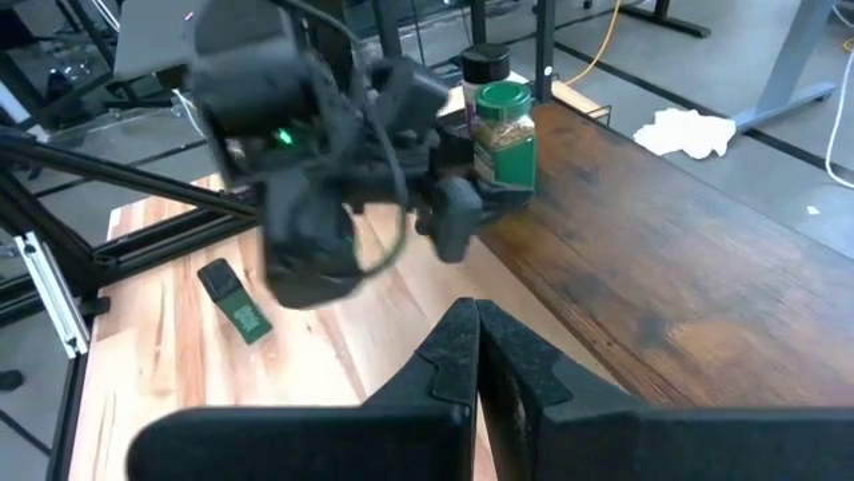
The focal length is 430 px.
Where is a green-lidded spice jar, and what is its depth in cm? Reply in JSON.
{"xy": [505, 132], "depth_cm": 34.7}
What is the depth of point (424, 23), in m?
3.307
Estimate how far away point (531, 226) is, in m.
0.391
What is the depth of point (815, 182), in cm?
166.2
